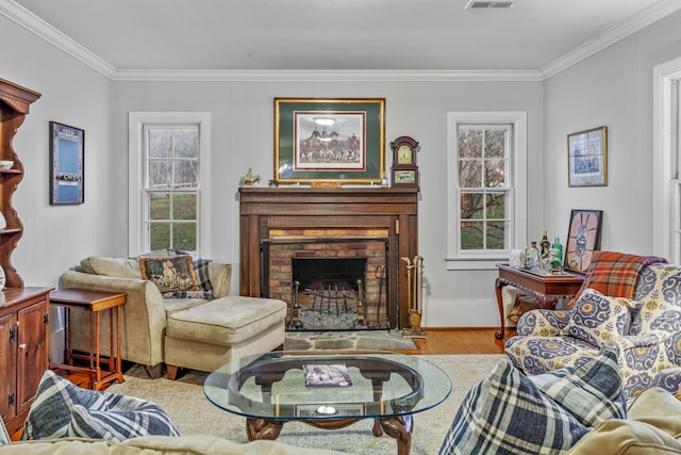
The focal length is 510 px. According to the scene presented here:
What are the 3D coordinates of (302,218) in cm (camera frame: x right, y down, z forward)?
(-38, -8, 505)

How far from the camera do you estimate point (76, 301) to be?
11.3 feet

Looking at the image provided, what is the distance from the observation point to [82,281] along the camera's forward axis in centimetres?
384

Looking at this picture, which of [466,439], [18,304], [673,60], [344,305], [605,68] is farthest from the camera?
[344,305]

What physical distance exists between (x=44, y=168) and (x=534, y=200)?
4467 mm

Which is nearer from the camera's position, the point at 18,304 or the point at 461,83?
the point at 18,304

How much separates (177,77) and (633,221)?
426cm

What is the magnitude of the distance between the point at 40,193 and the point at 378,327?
3201 mm

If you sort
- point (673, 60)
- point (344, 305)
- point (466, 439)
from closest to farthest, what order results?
point (466, 439) → point (673, 60) → point (344, 305)

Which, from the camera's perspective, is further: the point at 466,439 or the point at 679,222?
the point at 679,222

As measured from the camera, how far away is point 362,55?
4559mm

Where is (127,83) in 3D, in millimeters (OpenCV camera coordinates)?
(-2120, -1428, 5027)

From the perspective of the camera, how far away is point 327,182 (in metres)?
5.09

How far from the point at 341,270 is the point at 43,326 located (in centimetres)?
274

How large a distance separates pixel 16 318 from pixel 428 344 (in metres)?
3.24

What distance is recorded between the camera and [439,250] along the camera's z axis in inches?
205

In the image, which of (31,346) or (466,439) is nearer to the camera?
(466,439)

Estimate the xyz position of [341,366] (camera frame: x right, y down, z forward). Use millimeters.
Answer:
(3, 761, 2781)

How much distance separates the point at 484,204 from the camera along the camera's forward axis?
5285mm

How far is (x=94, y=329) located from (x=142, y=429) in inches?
125

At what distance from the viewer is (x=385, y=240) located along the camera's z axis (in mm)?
5117

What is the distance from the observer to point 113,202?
16.6 ft

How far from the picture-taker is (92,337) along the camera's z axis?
145 inches
